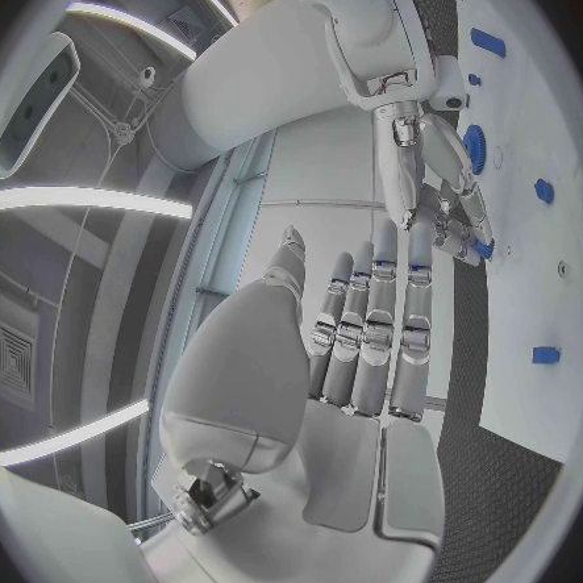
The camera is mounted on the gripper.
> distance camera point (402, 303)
approx. 791 millimeters
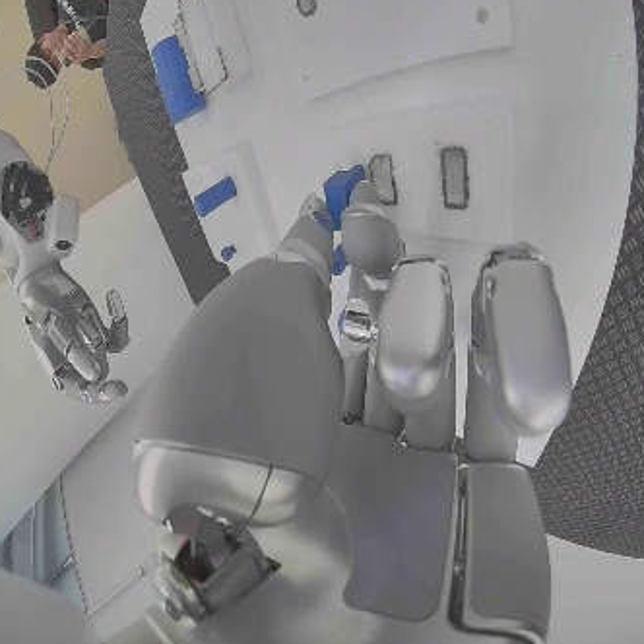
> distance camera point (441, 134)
approx. 91 millimeters
